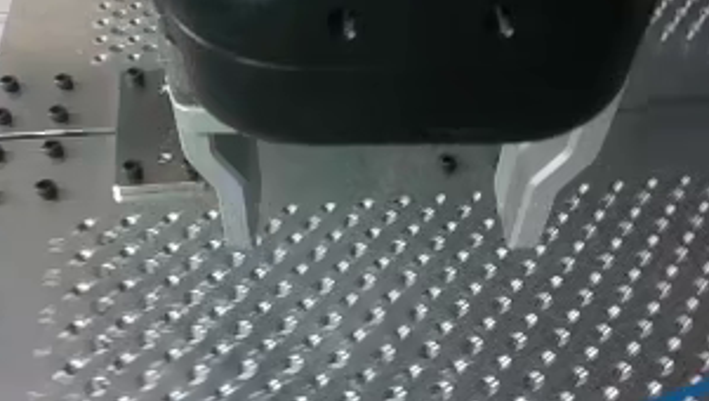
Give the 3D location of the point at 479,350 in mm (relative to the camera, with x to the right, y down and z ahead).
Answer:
(55, 66, 316)

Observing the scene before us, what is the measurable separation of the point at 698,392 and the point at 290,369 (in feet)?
0.570

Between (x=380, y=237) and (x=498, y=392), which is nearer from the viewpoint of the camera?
(x=498, y=392)

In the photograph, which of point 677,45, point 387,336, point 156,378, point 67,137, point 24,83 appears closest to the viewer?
point 156,378

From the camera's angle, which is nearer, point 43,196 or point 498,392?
point 498,392

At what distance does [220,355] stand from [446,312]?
0.340ft

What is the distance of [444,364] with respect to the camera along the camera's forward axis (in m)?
0.310

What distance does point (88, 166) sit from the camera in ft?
1.232

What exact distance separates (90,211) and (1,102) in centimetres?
10.5

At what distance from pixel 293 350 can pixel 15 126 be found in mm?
211

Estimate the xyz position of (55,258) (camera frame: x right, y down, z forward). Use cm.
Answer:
(-14.1, 2.7, 33.2)

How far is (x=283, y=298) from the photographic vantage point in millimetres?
327

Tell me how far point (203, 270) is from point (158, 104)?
0.402ft

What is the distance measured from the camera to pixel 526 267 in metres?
0.355

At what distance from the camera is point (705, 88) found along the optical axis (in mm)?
470

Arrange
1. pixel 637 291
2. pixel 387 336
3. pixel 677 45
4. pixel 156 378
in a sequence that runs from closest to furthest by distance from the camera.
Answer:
pixel 156 378 → pixel 387 336 → pixel 637 291 → pixel 677 45

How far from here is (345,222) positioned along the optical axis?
36.3 cm

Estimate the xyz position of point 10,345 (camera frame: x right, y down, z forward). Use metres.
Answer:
(-0.146, 0.061, 0.298)

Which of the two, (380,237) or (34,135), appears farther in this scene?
(34,135)

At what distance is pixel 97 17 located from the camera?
0.471 m

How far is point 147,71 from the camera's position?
43.2 cm

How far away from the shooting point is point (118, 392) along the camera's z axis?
0.287m

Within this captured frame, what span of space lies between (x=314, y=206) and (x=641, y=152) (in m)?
0.195
